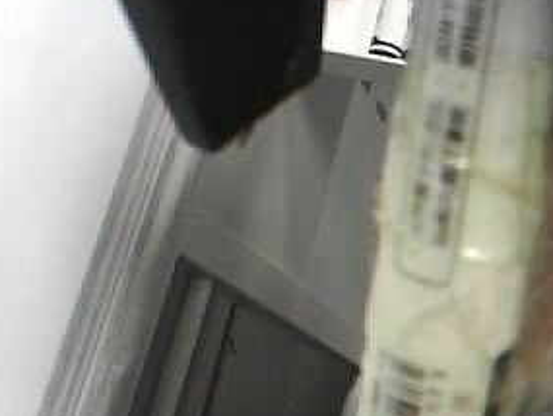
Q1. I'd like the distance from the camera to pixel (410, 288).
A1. About 0.086 m.

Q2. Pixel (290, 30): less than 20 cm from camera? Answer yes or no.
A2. Yes.

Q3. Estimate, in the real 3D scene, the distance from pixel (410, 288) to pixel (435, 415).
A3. About 0.013 m.

